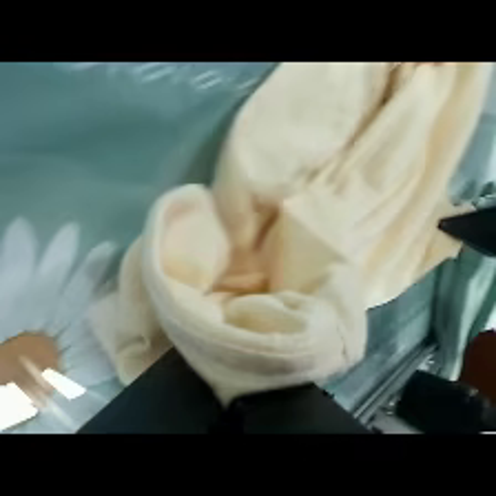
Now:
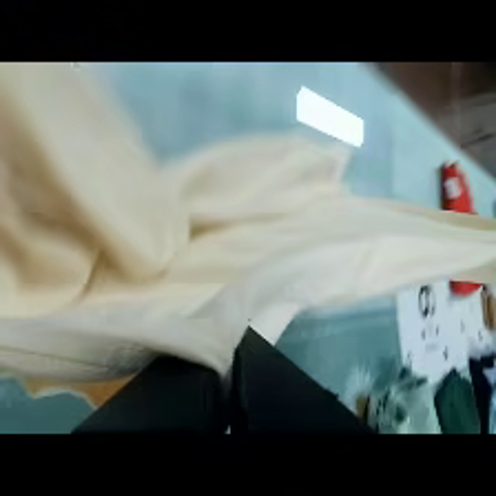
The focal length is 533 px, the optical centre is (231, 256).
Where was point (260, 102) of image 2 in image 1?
out of view
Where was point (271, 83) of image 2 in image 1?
out of view
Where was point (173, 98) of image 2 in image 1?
out of view
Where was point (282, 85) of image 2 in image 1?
out of view
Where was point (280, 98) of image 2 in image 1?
out of view
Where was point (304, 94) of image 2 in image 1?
out of view
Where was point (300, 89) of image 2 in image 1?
out of view
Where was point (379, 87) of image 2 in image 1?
out of view
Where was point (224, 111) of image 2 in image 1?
out of view
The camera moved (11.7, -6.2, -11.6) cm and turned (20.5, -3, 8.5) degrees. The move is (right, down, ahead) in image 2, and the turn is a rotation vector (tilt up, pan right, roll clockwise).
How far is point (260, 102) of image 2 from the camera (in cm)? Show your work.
Same point in image 1: out of view, so can't triangulate
Estimated depth ≈ 62.5 cm
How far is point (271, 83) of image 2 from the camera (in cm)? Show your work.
Same point in image 1: out of view, so can't triangulate
Estimated depth ≈ 65.3 cm
